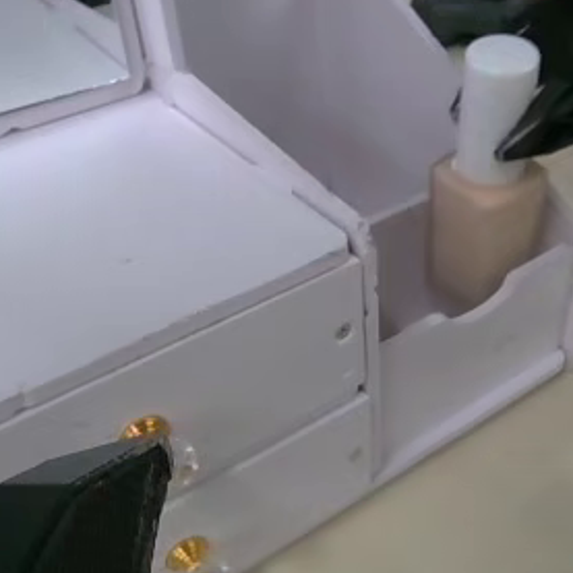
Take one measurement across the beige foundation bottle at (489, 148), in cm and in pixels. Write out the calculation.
Real span ≈ 9.4 cm
Edge pixels: (489, 38), (489, 296)
Span in pixels = 296 - 38 = 258 px
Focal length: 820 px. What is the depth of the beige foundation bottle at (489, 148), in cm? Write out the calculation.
Distance = focal length · real span / span in pixels = 820 · 9.4 / 258 = 29.9 cm
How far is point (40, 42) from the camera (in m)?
0.319
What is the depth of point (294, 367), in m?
0.247
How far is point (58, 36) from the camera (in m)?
0.320
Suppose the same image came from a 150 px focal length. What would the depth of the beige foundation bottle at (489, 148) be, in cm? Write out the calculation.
Distance = focal length · real span / span in pixels = 150 · 9.4 / 258 = 5.5 cm
